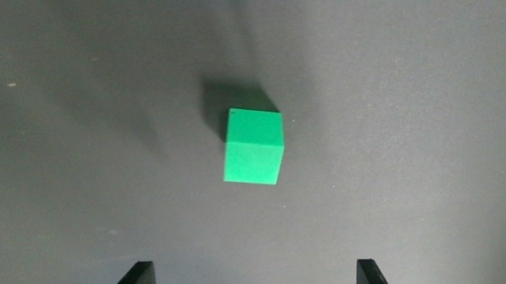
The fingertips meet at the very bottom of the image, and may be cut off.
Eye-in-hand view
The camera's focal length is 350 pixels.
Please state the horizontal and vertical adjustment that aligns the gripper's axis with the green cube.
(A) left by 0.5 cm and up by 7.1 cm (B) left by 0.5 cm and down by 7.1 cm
A
